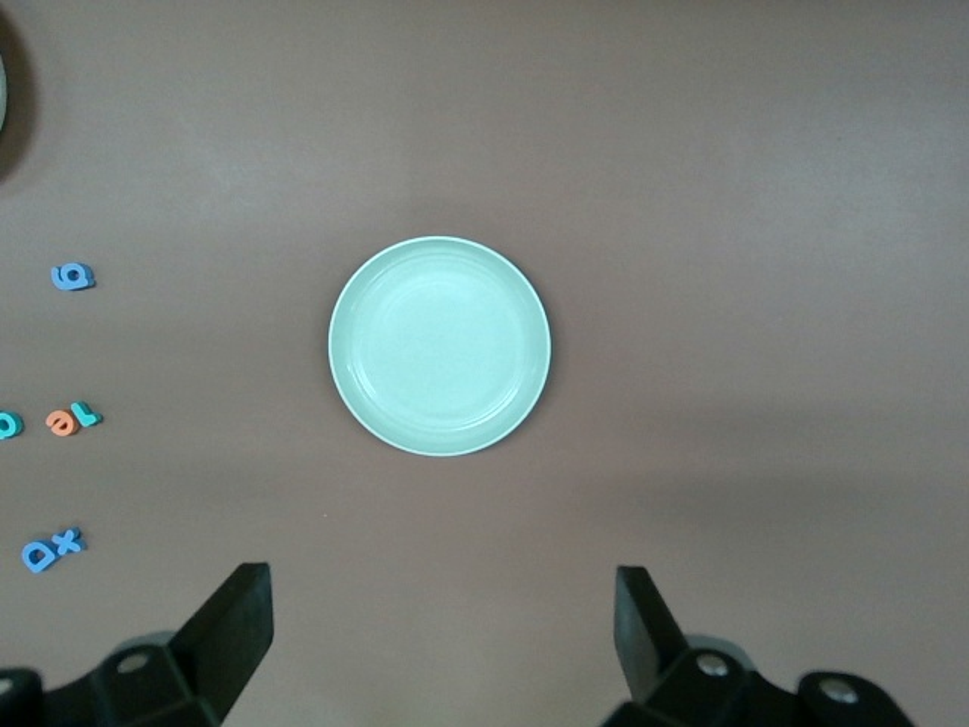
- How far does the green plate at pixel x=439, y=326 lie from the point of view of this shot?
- 21.2 inches
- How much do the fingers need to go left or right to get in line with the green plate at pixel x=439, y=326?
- left: 1.2 inches
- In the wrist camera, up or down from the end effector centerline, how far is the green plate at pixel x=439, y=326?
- up: 2.0 inches
